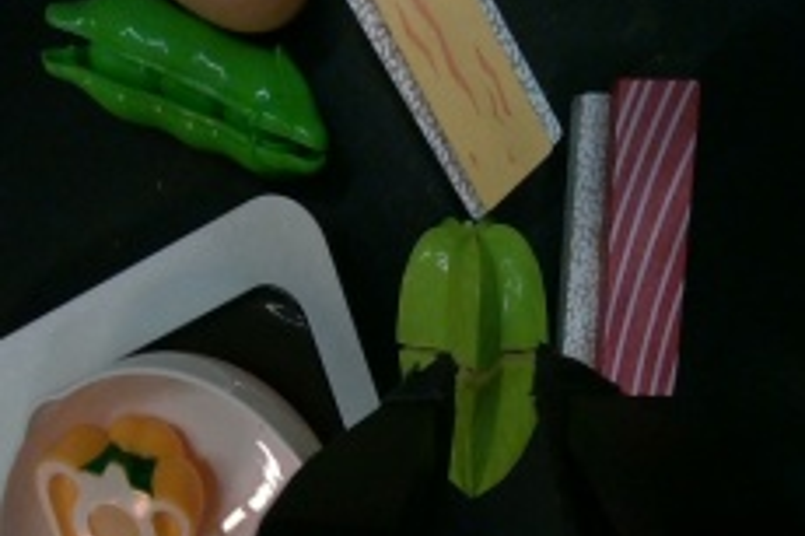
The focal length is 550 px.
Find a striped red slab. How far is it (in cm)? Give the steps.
Position in the image: (635, 236)
Opposite edges: (566, 229), (684, 239)
Size in pixels = √((684 − 566)² + (239 − 229)²) = 118 px
True size ≈ 3.8 cm
Distance from the camera = focal length × true size ÷ size in pixels = 550 × 3.8 ÷ 118 = 17.7 cm
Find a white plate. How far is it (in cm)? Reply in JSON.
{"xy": [236, 457], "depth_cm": 18.2}
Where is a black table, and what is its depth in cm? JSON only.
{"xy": [789, 145], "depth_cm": 19.4}
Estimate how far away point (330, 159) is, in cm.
19.9
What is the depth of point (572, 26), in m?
0.190
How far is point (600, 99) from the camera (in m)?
0.180
